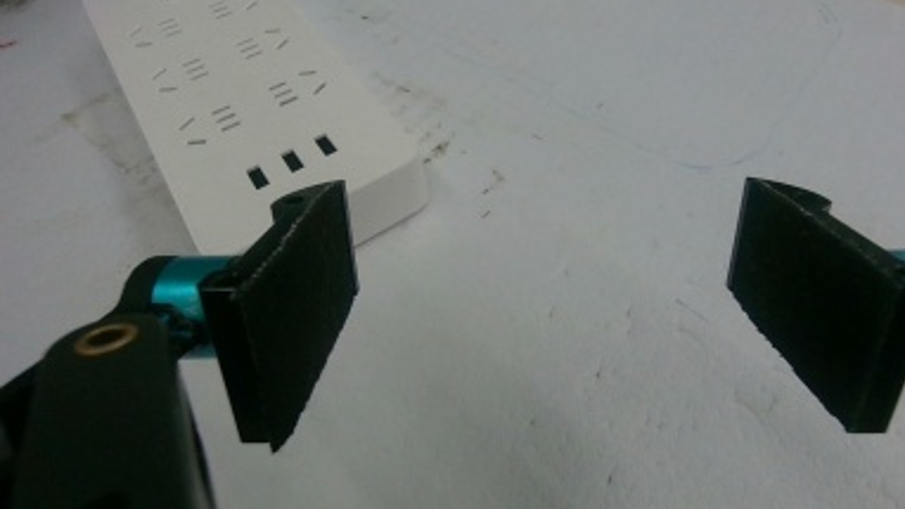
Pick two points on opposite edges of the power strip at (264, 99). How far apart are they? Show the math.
Real size ≈ 8.4 cm
Opposite edges: (154, 151), (341, 64)
Apparent size = √((341 - 154)² + (151 - 64)²) = 206 px
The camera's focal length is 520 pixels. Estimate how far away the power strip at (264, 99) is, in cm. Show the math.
Depth = focal length × real size / apparent size = 520 × 8.4 / 206 = 21.2 cm
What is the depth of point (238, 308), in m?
0.070
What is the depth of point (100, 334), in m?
0.068
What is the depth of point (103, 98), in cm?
26.8
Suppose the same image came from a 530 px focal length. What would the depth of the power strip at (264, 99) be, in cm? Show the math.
Depth = focal length × real size / apparent size = 530 × 8.4 / 206 = 21.6 cm
